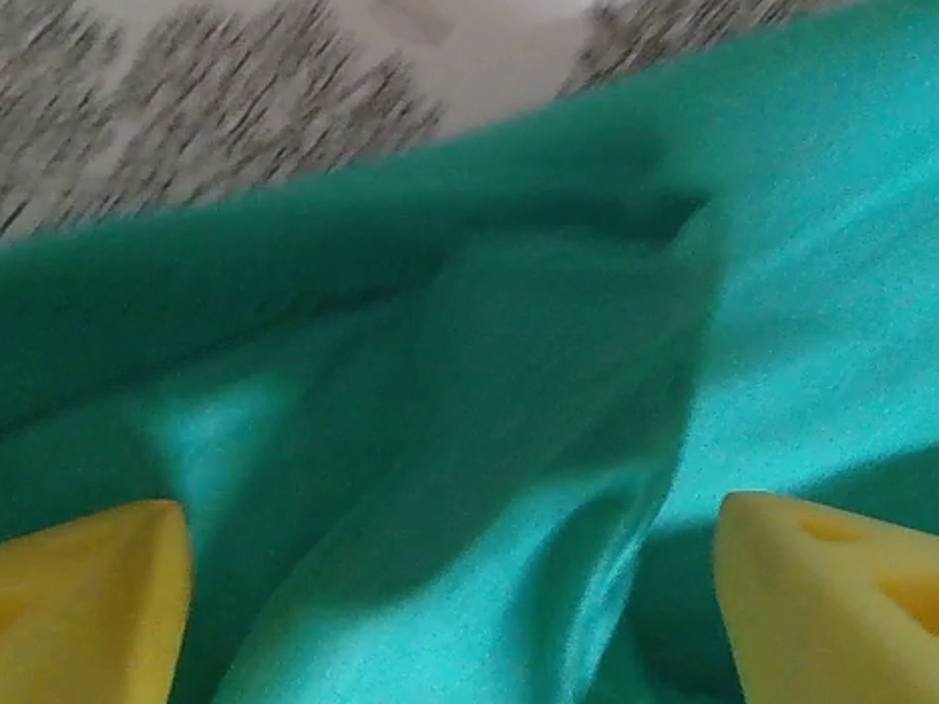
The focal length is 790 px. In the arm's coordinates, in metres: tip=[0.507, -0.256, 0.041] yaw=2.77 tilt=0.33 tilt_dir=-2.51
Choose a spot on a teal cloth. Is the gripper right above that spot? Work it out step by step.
Teal cloth: pixel (451, 393)
Going straight down, the gripper lands at: (452, 531)
Error right in the image ≈ 0.001 m
Error up in the image ≈ 0.015 m
Image right, in the arm's axes = (cos(yaw), sin(yaw)) = (cos(2.77), sin(2.77)) = (-0.932, 0.363)
Image up, in the arm's axes = (-sin(yaw), cos(yaw)) = (-0.363, -0.932)
Move = error right · image right + error up · image up = 0.001 · (-0.932, 0.363) + 0.015 · (-0.363, -0.932) = (-0.006, -0.014) m
Goal = tip + move = (0.507, -0.256) + (-0.006, -0.014) = (0.501, -0.270) m
Length of the move = √((-0.006)² + (-0.014)²) = 0.015 m
Lined up (within 0.02 m)? 0.015 < 0.02, so yes
